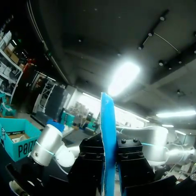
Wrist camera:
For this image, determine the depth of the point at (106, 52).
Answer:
269.1 cm
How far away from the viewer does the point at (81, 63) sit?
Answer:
416.9 cm
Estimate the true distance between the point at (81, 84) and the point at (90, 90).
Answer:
89.5 cm
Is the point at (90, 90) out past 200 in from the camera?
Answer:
yes
